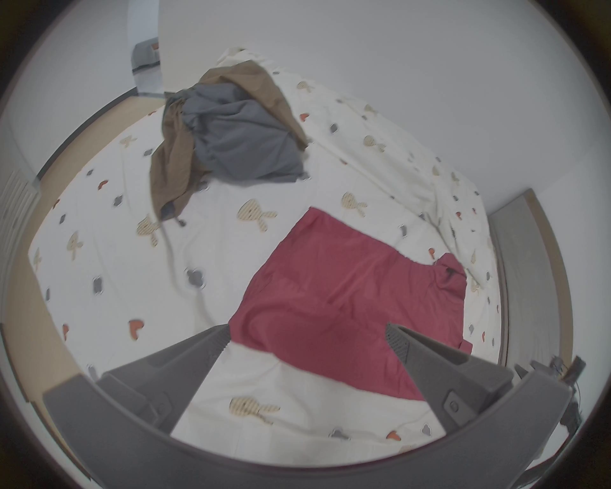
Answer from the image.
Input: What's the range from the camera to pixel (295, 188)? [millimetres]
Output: 413 millimetres.
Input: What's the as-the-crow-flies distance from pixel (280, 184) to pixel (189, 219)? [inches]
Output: 9.2 inches.
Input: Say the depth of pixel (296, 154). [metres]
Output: 0.382 metres.
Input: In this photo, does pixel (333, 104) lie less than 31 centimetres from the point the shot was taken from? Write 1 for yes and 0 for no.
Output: 0
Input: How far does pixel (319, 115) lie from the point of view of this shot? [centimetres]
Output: 54.5 centimetres.
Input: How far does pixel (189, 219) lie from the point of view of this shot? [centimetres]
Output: 31.0 centimetres.
